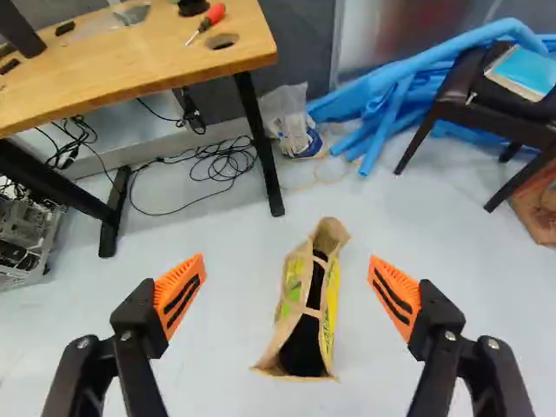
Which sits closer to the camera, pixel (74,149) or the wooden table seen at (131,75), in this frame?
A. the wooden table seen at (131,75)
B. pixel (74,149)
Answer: A.
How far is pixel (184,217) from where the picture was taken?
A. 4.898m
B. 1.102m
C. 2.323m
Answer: B.
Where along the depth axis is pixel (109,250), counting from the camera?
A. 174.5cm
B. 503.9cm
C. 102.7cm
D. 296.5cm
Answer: C.
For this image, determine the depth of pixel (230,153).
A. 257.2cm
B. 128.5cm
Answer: B.
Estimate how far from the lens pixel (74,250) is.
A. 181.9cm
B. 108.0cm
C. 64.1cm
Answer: B.
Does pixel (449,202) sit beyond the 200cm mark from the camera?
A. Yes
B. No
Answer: B.
